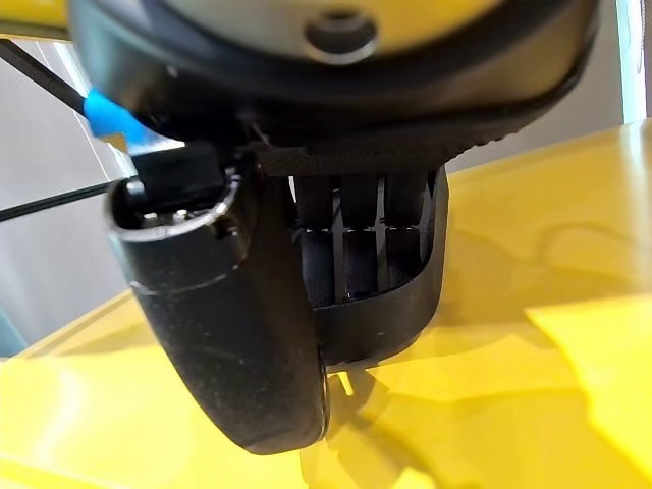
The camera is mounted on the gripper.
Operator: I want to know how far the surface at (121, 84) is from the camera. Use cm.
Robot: 5.0
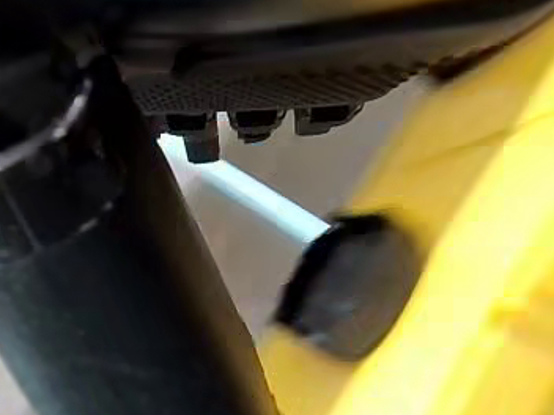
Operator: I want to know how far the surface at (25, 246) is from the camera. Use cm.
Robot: 4.8
